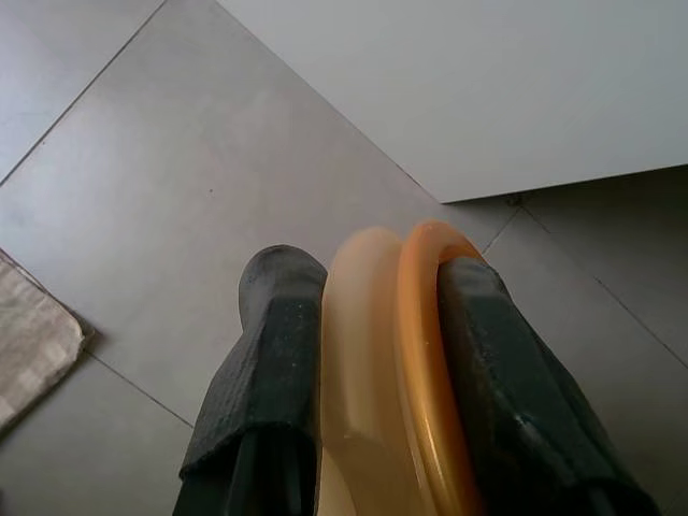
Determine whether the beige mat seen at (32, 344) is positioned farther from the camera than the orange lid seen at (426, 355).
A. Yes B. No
A.
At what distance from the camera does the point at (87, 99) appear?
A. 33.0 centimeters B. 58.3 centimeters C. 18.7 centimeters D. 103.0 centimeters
B.
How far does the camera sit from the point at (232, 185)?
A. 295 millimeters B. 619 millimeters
B.
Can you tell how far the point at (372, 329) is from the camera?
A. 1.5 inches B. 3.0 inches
B.
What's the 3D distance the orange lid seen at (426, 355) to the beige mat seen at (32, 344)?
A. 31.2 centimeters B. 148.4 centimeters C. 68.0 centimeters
C.
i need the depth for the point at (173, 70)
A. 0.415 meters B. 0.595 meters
B.
